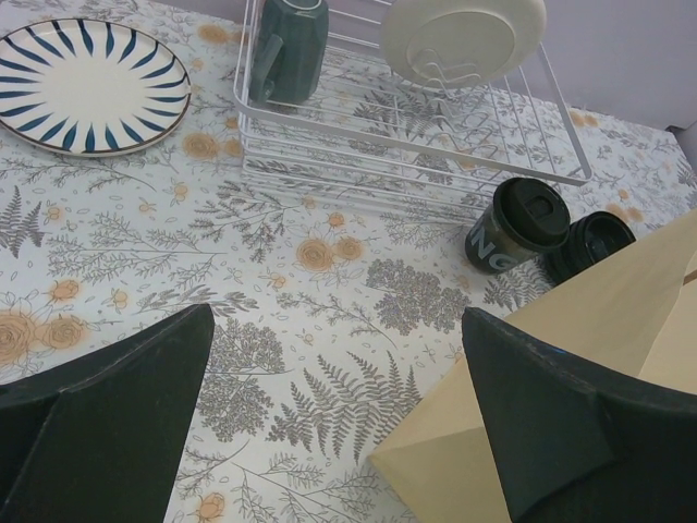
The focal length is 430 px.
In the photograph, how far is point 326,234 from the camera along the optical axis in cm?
47.7

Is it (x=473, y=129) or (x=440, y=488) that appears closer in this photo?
(x=440, y=488)

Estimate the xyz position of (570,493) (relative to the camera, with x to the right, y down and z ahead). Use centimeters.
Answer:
(4.4, 4.3, 8.1)

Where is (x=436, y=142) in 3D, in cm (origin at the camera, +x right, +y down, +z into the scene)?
(13.7, -17.5, 60.6)

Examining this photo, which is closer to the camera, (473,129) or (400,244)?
(400,244)

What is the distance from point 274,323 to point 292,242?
0.308ft

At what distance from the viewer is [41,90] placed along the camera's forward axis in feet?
1.470

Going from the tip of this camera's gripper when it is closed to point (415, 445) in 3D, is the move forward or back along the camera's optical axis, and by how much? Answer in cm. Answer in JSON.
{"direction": "forward", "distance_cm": 14.7}

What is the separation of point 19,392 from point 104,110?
0.476 meters

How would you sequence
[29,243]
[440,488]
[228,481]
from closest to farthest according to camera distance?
[440,488] → [228,481] → [29,243]

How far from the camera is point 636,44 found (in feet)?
2.243

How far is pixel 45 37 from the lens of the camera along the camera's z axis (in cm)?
47.9

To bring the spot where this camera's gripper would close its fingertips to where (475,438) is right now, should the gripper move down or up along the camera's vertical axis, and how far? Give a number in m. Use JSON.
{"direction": "down", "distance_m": 0.079}

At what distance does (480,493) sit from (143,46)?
57.9 centimetres

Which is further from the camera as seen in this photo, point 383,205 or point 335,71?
point 335,71

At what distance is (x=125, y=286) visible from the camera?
0.387m

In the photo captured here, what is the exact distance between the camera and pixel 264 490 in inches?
13.52

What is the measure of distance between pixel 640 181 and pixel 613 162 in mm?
55

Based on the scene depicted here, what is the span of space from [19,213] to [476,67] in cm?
55.5

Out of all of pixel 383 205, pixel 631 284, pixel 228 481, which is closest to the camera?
pixel 631 284

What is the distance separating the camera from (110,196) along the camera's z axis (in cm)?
42.4

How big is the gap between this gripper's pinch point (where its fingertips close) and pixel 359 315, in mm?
296

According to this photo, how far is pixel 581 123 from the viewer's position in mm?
744

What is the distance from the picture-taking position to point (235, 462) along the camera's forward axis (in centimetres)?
34.7

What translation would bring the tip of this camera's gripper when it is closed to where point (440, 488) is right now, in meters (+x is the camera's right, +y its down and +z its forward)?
(0.073, 0.142, 0.154)

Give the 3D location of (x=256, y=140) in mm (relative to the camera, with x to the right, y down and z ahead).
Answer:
(-100, -150, 511)

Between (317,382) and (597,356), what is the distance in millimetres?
253
